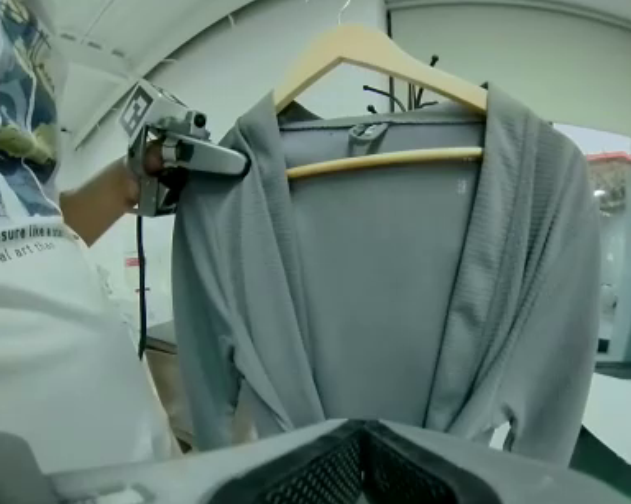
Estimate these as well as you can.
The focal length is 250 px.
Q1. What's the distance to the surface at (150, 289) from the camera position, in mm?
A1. Approximately 1619 mm.

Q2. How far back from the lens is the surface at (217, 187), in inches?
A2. About 11 in from the camera.

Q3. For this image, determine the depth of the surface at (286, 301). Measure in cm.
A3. Depth: 24 cm.

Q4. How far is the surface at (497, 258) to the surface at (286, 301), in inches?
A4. Straight line: 8 in.

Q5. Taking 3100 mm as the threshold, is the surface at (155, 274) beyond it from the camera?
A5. No.

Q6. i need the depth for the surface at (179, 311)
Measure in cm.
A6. Estimated at 30 cm.

